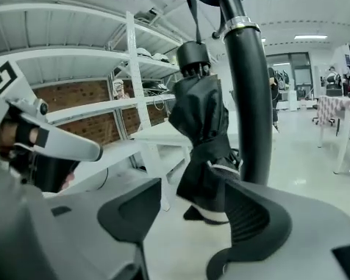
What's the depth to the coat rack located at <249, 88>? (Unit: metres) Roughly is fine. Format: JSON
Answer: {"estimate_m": 0.1}
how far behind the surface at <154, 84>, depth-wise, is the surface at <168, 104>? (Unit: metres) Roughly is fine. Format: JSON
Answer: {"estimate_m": 0.7}
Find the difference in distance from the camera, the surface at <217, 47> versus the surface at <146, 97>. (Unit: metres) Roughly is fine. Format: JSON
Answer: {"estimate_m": 2.0}
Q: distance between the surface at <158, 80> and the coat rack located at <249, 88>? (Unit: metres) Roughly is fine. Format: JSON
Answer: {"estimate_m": 2.1}
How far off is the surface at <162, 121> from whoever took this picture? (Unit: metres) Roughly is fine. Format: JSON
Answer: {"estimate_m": 2.2}
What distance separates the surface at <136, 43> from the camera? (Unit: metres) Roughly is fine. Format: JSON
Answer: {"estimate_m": 1.2}
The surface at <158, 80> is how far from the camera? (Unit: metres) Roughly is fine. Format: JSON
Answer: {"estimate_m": 1.9}
